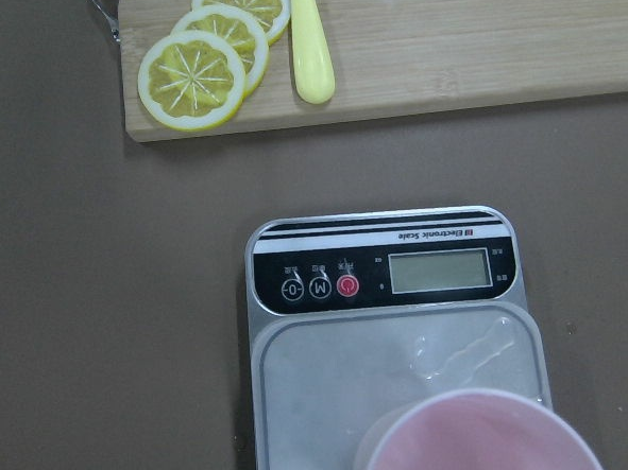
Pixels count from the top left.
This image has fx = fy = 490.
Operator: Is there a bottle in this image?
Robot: no
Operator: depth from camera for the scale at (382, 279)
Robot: approx. 26.1 centimeters
